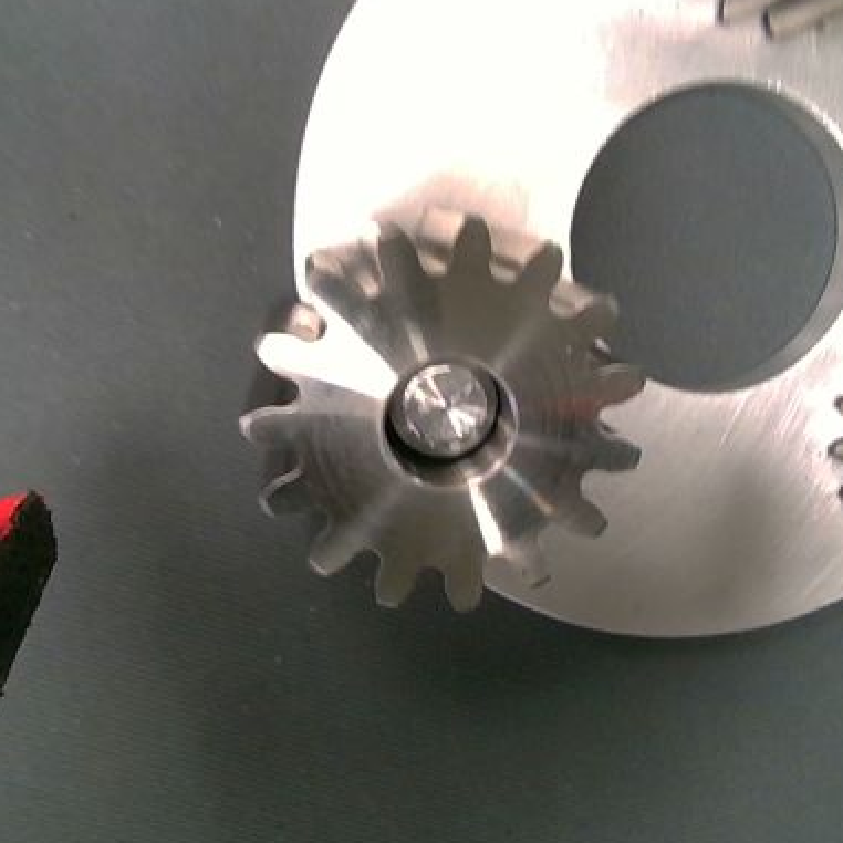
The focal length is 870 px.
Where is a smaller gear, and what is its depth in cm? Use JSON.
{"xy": [441, 432], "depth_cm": 10.8}
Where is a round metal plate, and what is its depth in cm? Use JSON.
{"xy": [525, 18], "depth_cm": 13.1}
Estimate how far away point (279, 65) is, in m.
0.13
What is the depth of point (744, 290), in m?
0.15
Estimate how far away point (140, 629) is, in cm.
14.5
